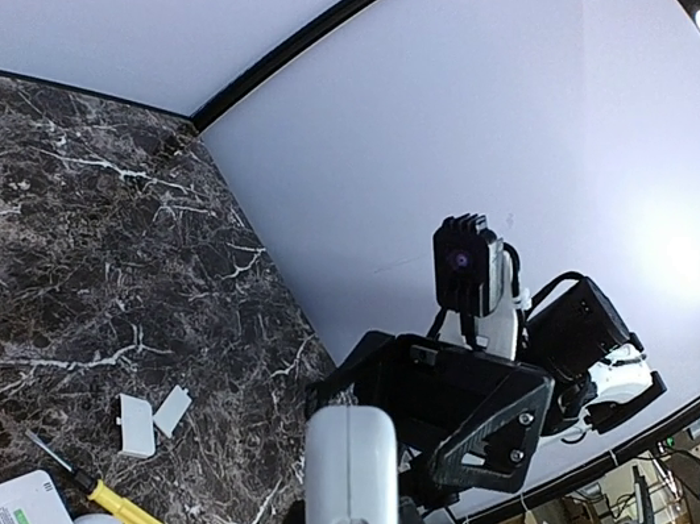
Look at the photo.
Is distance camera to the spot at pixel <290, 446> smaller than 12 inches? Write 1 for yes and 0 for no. 0
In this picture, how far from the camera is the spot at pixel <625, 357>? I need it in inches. 18.0
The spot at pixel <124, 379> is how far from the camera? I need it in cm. 37.7
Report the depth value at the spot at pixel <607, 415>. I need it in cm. 49.3
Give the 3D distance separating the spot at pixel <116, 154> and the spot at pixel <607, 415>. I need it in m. 0.732
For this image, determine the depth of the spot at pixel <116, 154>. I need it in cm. 54.7
